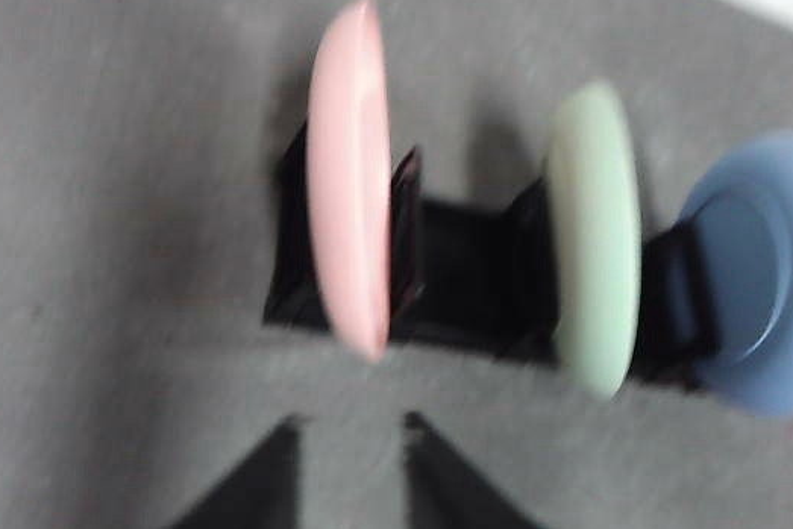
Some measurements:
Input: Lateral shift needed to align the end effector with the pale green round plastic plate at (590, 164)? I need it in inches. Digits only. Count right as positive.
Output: 5.0
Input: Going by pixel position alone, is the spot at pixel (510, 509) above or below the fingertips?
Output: below
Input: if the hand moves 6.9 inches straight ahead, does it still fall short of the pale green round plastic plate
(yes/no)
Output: yes
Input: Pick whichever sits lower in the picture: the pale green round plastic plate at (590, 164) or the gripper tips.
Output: the gripper tips
